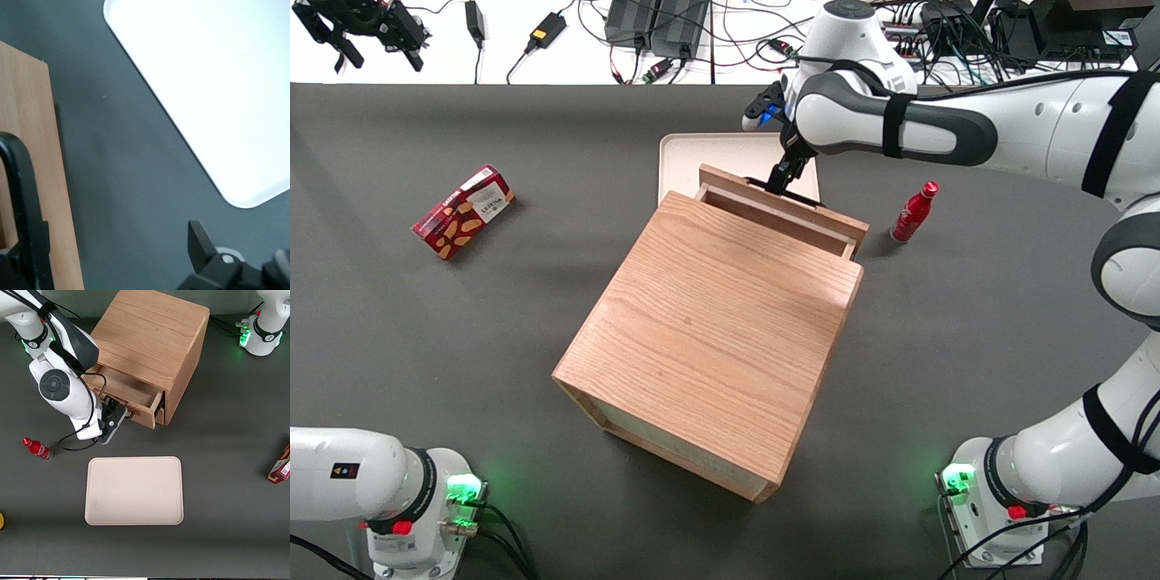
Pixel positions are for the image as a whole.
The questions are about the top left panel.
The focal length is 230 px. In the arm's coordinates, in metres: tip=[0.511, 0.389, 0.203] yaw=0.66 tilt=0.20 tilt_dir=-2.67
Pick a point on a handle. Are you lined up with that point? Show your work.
Handle: pixel (14, 176)
Going straight down, the gripper lands at: (153, 165)
Error right in the picture ≈ -0.033 m
Error up in the picture ≈ 0.044 m (as if seen from straight overhead; perspective puts the point's pixel below the landing spot)
Picture right, in the arm's axes = (cos(yaw), sin(yaw)) = (cos(0.66), sin(0.66)) = (0.790, 0.613)
Picture up, in the arm's axes = (-sin(yaw), cos(yaw)) = (-0.613, 0.790)
Move = error right * picture right + error up * picture up = -0.033 * (0.790, 0.613) + 0.044 * (-0.613, 0.790) = (-0.053, 0.015) m
New position = tip + move = (0.511, 0.389) + (-0.053, 0.015) = (0.458, 0.404) m
Distance to move = sqrt((-0.053)^2 + 0.015^2) = 0.055 m
Lined up (within 0.02 m)? 0.055 >= 0.02, so no
